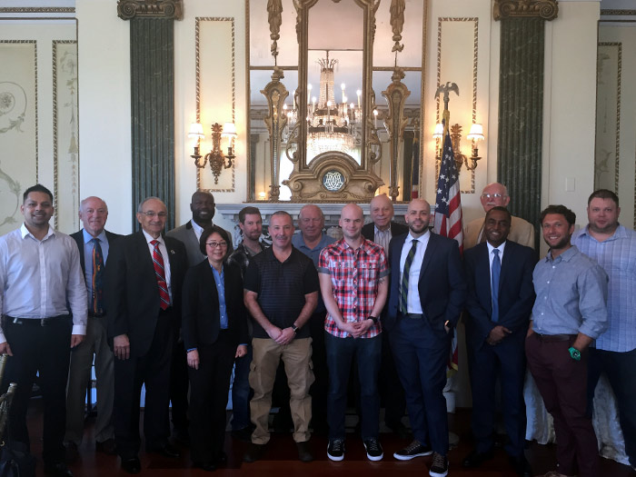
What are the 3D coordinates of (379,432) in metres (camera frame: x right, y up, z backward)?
(0.45, -1.42, -3.98)

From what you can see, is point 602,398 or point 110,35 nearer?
point 602,398

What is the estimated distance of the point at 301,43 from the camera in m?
5.64

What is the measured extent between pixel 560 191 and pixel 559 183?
0.08 meters

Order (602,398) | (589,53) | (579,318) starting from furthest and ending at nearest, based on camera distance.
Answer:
(589,53) → (602,398) → (579,318)

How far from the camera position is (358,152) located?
18.6 ft

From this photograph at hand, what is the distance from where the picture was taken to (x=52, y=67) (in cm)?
618

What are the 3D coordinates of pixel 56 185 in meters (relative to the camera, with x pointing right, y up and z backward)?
(-2.98, 0.60, -6.20)

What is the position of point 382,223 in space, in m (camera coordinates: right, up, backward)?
(0.50, 0.12, -4.15)

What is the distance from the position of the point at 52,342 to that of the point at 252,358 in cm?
130

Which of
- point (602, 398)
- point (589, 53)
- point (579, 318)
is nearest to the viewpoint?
point (579, 318)

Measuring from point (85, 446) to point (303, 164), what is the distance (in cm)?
327

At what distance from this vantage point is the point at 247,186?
568 centimetres

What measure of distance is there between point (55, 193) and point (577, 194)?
224 inches

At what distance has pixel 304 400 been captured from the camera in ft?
11.9

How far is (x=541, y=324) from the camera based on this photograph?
327 centimetres

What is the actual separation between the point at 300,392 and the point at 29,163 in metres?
4.52

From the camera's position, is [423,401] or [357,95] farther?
[357,95]

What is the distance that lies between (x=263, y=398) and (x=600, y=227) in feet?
8.02

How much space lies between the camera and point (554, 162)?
221 inches

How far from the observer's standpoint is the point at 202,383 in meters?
3.45

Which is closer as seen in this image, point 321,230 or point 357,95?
point 321,230

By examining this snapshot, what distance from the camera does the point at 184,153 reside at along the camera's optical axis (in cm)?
568
